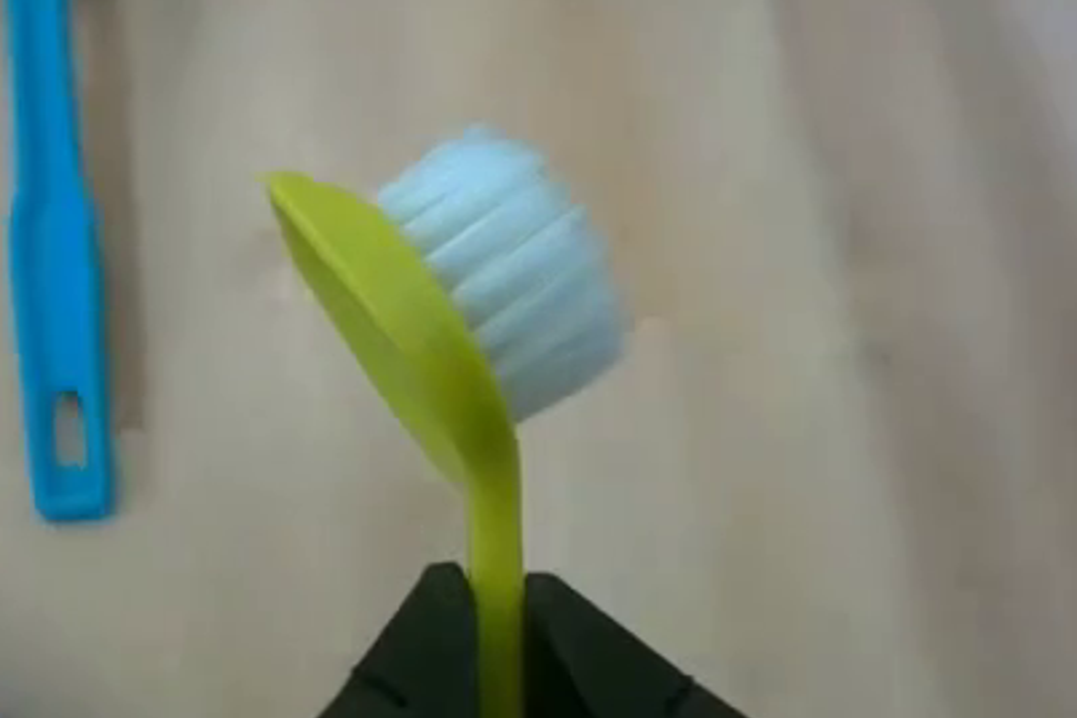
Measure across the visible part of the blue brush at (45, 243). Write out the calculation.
Actual size ≈ 2.3 cm
Endpoints: (9, 246), (94, 240)
Size in the image = sqrt((94 - 9)^2 + (246 - 240)^2) = 85 px
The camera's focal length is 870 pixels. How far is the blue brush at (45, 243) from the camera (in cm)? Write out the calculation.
Distance = focal length * actual size / size in the image = 870 * 2.3 / 85 = 23.5 cm
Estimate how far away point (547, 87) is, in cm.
24.5
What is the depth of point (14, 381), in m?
0.222
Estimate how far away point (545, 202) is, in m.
0.111
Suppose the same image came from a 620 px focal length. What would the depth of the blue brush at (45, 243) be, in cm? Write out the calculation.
Distance = focal length * actual size / size in the image = 620 * 2.3 / 85 = 16.8 cm
